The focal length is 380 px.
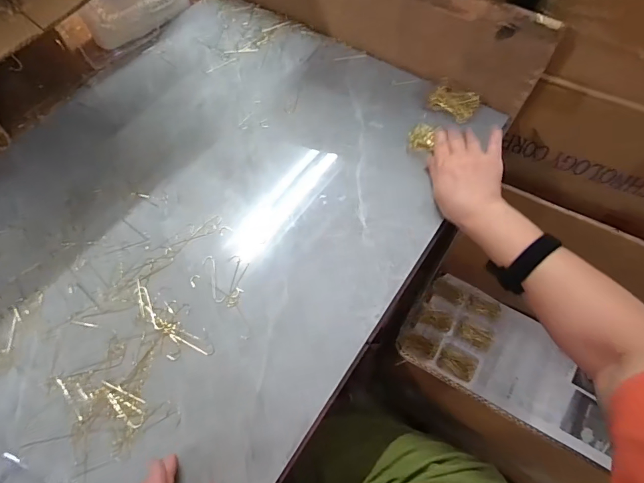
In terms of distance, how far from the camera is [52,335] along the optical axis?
44.4cm

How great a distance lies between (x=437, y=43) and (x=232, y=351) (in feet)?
1.74

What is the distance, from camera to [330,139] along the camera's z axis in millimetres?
581

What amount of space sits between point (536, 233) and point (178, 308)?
41.6 cm

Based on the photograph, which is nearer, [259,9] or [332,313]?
[332,313]

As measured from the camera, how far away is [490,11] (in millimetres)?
497

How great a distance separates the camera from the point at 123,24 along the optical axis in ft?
2.25

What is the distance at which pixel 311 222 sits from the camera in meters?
0.52

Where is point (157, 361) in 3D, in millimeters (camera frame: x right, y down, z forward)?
(-184, 134, 428)

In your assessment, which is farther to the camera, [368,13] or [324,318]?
[368,13]

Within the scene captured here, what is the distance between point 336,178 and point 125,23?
1.633ft

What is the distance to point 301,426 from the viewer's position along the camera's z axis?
0.40 m

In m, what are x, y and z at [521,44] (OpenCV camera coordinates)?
(0.266, -0.262, 0.513)

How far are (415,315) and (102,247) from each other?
2.193 ft

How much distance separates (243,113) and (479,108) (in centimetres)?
36.1

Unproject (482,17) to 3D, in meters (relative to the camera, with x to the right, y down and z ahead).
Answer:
(0.213, -0.298, 0.512)

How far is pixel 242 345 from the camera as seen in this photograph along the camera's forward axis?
1.418 ft

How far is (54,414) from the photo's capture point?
0.41 metres

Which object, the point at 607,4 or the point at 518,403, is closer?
the point at 607,4

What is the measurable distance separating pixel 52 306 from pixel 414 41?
626mm

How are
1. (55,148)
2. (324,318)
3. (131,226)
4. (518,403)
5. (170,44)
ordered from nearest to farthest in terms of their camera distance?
(324,318)
(131,226)
(55,148)
(170,44)
(518,403)

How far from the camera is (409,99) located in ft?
2.03

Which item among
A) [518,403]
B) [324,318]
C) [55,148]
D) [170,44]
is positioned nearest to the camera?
[324,318]
